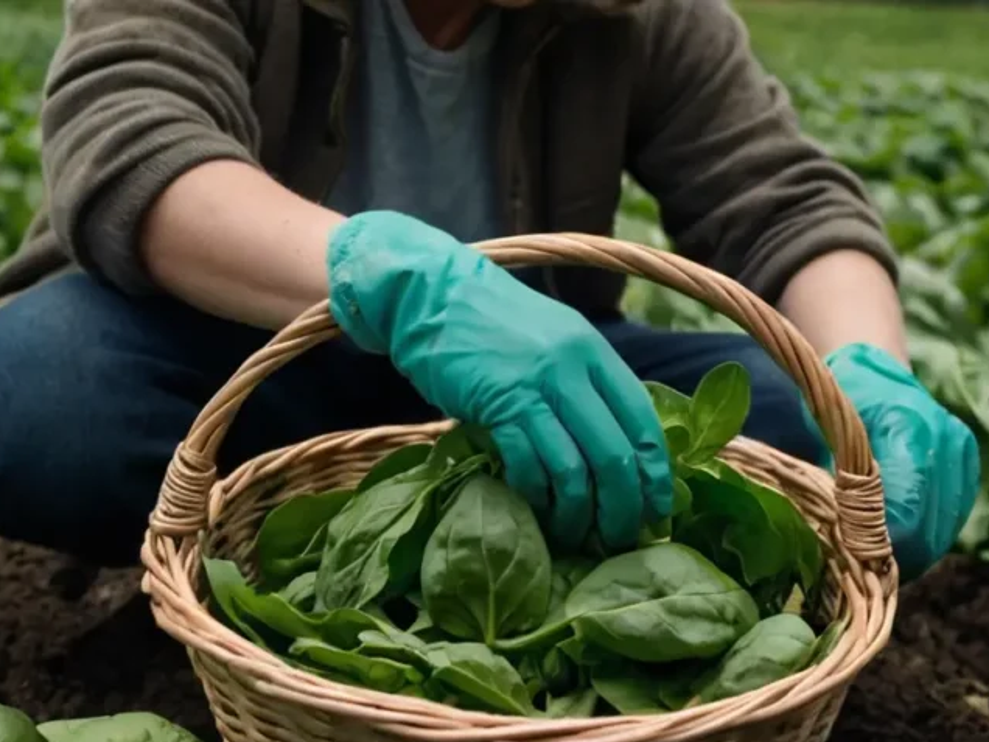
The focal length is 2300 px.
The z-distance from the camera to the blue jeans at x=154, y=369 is 1.441 m.
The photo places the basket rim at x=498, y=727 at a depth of 1.027 m.
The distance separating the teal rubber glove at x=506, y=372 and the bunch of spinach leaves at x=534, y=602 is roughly 0.116 m.
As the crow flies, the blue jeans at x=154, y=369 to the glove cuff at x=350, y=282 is 0.309 m.
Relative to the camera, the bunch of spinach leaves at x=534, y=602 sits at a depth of 1.147 m.
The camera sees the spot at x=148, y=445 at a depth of 1.433 m.
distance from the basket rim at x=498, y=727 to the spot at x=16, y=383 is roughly 0.516 m
